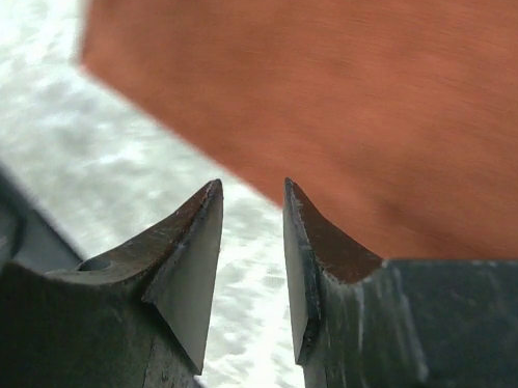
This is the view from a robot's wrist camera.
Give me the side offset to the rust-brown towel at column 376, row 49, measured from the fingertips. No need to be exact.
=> Right by 2 inches.
